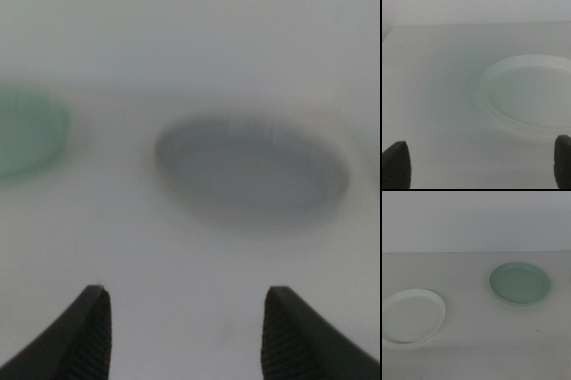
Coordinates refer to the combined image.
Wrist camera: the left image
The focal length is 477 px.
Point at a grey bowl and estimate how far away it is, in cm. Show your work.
Pixel: (252, 170)
Opposite edges: (155, 148), (347, 180)
Span in the image = sqrt((347 - 155)^2 + (180 - 148)^2) = 195 px
Real span: about 19.9 cm
Distance = focal length * real span / span in the image = 477 * 19.9 / 195 = 48.7 cm
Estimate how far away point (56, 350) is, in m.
0.083
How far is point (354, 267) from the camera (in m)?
0.405
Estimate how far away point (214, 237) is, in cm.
42.9
